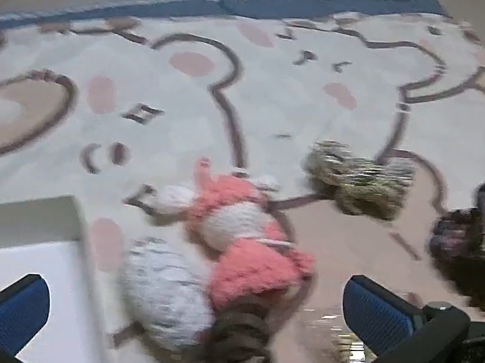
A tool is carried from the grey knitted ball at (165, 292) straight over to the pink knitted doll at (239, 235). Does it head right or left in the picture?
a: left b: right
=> b
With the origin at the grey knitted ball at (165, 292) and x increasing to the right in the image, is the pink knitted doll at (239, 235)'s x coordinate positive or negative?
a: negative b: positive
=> b
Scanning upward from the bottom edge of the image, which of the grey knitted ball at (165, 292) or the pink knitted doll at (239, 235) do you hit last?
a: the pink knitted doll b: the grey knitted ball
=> a
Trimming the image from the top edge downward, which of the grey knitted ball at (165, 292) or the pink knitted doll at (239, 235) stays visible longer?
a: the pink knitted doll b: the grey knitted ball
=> b
